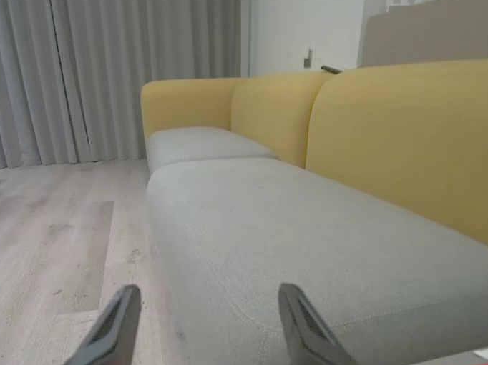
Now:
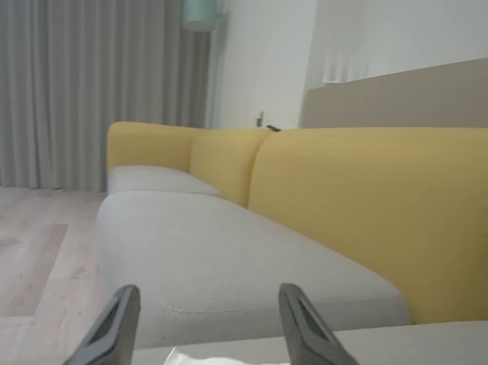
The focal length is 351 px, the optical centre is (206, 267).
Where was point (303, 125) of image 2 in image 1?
[364, 62]
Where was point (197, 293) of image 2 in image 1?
hidden
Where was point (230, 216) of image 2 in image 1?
[297, 185]
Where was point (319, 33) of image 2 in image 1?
out of view
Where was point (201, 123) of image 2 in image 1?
[237, 70]
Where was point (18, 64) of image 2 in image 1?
[40, 33]
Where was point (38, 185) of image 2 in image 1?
[77, 159]
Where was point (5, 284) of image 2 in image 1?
[64, 275]
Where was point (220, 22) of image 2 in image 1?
out of view
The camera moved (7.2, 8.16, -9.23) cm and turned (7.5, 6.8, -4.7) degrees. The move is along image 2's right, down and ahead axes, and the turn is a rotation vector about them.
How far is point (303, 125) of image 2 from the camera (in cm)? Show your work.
Match in image 1: (364, 62)
Lens distortion: too large to triangulate
Depth by eye ≈ 177.5 cm
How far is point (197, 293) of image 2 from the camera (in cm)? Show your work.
Match in image 1: hidden, so can't triangulate
Depth by eye ≈ 58.2 cm
